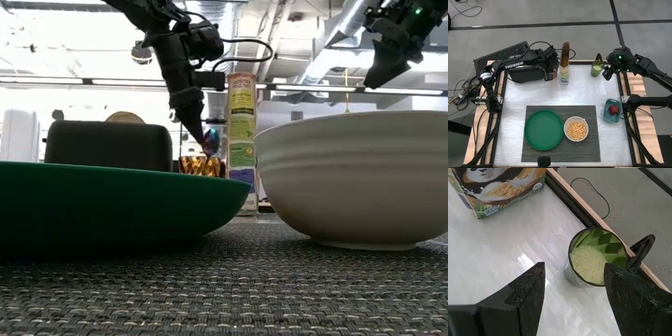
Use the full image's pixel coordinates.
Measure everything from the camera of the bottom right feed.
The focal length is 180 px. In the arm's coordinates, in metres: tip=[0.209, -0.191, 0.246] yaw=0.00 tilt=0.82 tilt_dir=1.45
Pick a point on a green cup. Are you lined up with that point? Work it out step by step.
Green cup: pixel (594, 258)
Spot straight below the gripper: (547, 309)
Offset right in the picture ≈ 0.070 m
Offset up in the picture ≈ 0.073 m
Picture right, in the arm's axes = (cos(yaw), sin(yaw)) = (cos(0.00), sin(0.00)) = (1.000, 0.000)
Picture up, in the arm's axes = (-sin(yaw), cos(yaw)) = (0.000, 1.000)
Move = offset right × picture right + offset up × picture up = 0.070 × (1.000, 0.000) + 0.073 × (0.000, 1.000) = (0.070, 0.073) m
Goal = tip + move = (0.209, -0.191) + (0.070, 0.073) = (0.279, -0.118) m
Distance to move = √(0.070² + 0.073²) = 0.101 m
Lined up (within 0.02 m)? 0.101 ≥ 0.02, so no
